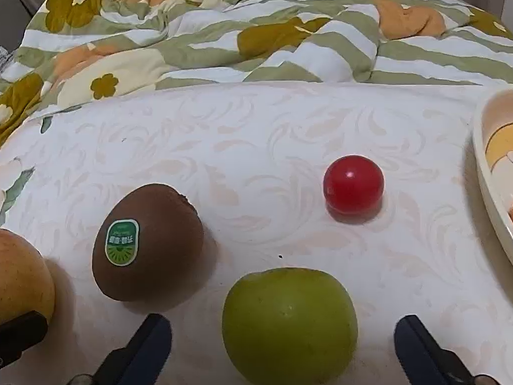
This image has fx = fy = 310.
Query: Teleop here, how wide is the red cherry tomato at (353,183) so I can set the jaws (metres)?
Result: About 0.031 metres.
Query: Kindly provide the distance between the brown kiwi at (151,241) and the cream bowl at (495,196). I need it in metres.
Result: I get 0.163 metres.
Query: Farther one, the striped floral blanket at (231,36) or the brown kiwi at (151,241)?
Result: The striped floral blanket sits farther back.
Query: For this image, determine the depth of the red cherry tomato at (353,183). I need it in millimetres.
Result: About 144 millimetres from the camera.
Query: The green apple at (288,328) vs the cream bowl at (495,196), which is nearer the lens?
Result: It's the green apple.
